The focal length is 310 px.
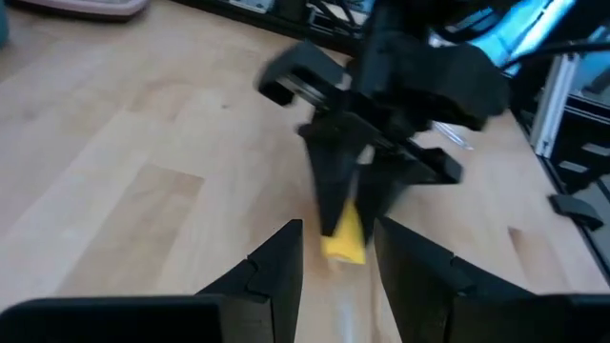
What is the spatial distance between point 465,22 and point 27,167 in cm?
32.9

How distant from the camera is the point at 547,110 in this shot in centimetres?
40.6

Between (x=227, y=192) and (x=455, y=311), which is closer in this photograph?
(x=455, y=311)

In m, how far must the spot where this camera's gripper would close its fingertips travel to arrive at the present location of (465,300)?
0.06

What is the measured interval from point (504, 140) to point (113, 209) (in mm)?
444

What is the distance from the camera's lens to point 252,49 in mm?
394

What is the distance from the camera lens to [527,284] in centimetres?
25.6

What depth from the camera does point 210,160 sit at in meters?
0.26

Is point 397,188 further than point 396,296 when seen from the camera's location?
Yes

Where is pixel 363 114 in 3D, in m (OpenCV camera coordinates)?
(0.037, -0.040, 0.205)

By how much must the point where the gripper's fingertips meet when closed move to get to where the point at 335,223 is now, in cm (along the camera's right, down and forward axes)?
(0.8, 1.3, 9.1)

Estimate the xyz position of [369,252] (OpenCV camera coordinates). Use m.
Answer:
(0.048, 0.061, 0.239)

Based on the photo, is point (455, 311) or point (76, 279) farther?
point (76, 279)

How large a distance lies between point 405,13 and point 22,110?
0.31m

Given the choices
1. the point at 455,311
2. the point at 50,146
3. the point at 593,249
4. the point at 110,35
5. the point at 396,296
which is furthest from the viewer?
the point at 110,35

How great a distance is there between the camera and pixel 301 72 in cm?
17.4

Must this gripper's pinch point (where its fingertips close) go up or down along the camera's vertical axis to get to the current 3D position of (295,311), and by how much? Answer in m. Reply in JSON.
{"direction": "down", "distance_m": 0.019}

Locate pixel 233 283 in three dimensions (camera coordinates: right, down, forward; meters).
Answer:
(-0.015, 0.022, 0.063)

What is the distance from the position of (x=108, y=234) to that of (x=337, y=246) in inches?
5.89

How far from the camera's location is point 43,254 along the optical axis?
182 millimetres

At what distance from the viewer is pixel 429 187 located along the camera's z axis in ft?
1.00

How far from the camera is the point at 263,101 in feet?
1.09

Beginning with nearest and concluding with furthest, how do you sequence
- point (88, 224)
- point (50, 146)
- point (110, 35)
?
point (88, 224) → point (50, 146) → point (110, 35)

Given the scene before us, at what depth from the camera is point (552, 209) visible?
1.091ft

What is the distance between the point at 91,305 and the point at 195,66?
34.9 centimetres

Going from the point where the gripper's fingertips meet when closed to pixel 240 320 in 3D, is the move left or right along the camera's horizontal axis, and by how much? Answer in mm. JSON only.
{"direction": "left", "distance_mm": 19}

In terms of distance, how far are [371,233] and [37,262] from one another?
0.21 meters
